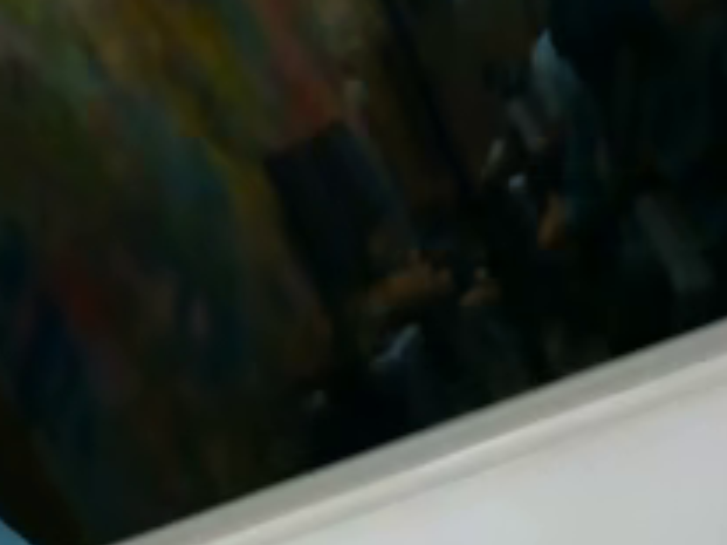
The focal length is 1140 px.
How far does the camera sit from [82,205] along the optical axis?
2.891 ft

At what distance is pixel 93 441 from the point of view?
919mm

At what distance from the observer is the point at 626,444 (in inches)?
30.43

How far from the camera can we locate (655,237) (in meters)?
0.820

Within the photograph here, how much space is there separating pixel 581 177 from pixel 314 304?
0.221 meters

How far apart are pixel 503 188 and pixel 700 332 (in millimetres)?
177

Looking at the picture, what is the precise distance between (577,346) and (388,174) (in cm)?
19.1

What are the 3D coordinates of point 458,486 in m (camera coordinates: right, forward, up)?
(0.070, 0.805, -0.152)

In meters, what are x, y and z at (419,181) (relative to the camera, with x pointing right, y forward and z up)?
(0.045, 0.841, 0.066)

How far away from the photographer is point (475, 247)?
84.5cm

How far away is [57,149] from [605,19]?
408 mm

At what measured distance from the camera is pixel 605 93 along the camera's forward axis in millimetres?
805

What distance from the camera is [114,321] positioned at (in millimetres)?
897

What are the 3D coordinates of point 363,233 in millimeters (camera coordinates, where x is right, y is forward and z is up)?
(4, 856, 28)

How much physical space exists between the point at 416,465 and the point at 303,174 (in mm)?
228

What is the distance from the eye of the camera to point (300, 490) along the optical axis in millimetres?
852

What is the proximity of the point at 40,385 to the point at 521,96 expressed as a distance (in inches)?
16.89

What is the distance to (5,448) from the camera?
931 mm
